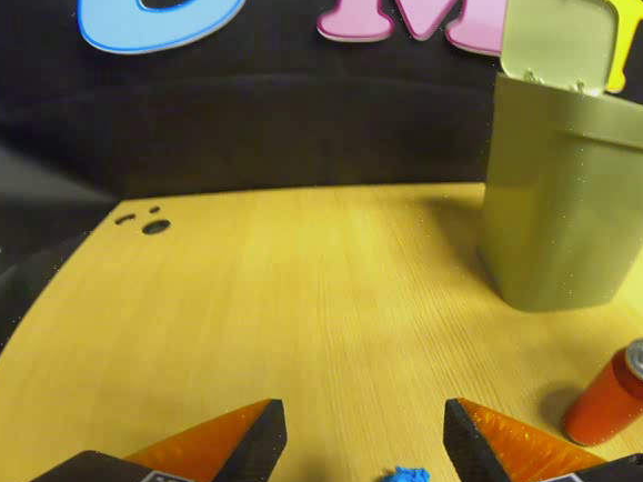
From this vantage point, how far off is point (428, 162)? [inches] Point (428, 162) sits about 23.9 inches away.
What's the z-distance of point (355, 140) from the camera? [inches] Its depth is about 22.5 inches.
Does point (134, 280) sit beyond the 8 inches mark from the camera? yes
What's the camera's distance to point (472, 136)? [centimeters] That's 56.6 centimeters.
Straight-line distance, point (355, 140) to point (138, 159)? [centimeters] Straight line: 38.9 centimeters.
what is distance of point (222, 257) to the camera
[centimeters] Roughly 46.5 centimeters from the viewpoint.
